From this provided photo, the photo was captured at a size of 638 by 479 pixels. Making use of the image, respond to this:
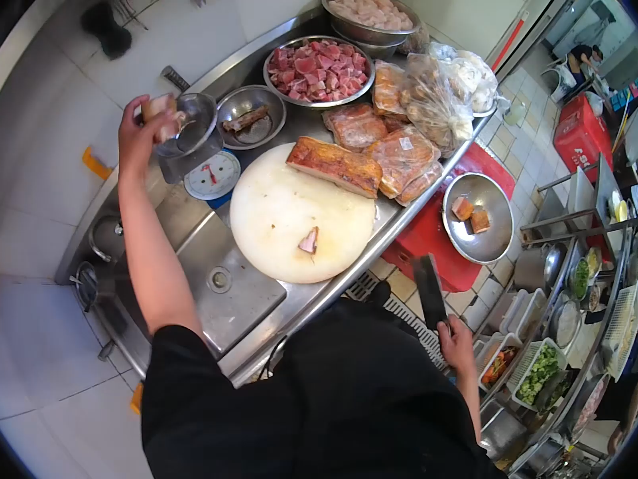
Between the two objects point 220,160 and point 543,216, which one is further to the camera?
point 543,216

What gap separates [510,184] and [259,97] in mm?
1194

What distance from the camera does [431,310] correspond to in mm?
534

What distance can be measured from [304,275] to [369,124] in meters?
0.46

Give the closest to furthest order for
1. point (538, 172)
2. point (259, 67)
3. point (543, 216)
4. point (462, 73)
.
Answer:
point (462, 73)
point (259, 67)
point (543, 216)
point (538, 172)

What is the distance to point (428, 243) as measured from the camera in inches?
37.02

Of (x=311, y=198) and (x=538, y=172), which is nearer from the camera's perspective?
(x=311, y=198)

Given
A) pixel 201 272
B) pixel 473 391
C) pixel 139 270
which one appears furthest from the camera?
pixel 201 272

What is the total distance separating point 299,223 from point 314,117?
42.6cm

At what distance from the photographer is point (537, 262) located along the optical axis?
105.8cm

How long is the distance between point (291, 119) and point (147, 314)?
2.342 ft

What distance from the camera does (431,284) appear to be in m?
0.52

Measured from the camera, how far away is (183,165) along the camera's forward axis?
18.76 inches

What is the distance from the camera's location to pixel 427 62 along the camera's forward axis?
509 mm

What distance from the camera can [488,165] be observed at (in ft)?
3.15

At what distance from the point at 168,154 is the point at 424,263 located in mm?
629

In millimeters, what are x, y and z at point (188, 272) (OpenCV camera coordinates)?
(-639, 166, 1082)

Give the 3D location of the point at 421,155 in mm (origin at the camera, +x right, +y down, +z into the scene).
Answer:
(273, -219, 586)

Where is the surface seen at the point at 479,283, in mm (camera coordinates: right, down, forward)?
(1125, 325, 1450)

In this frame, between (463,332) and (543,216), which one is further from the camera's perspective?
(543,216)

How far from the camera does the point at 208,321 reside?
3.284 ft

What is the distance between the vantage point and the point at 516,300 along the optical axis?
1.10 metres

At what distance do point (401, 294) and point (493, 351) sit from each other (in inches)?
27.26
